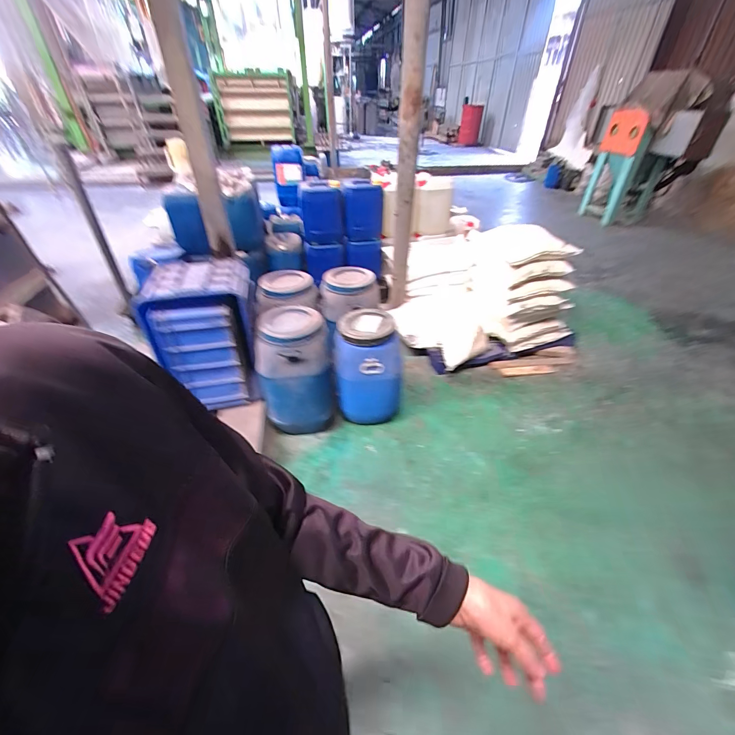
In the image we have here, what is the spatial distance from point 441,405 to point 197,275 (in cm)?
142.7

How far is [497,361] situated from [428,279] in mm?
809

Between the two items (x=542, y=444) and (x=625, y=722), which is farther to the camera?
(x=542, y=444)

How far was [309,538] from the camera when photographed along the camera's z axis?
0.359 meters

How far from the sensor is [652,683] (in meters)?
1.072

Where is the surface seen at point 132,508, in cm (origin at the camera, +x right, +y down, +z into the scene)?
(-11.2, 6.7, 16.3)

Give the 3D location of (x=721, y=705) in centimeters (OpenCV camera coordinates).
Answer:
(108.3, 103.4, 104.5)

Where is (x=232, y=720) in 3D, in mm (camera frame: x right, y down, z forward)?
(-71, 187, 181)

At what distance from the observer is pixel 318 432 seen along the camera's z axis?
1.836m

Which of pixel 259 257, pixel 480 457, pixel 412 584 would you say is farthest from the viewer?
pixel 259 257

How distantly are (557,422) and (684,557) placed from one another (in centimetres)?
75.7

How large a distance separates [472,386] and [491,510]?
2.746ft

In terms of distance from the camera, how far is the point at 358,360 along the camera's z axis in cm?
163.9

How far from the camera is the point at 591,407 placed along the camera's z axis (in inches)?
81.47

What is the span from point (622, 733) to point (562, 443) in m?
1.111

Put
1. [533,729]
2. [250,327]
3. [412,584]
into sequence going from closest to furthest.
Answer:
[412,584] < [533,729] < [250,327]

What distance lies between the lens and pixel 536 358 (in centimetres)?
238.6

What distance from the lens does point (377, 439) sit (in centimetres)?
180.6

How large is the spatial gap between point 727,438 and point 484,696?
6.306 ft

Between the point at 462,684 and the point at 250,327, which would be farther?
the point at 250,327

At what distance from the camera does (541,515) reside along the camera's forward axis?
4.931 ft

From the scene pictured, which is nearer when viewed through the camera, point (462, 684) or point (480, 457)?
point (462, 684)

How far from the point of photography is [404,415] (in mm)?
1904
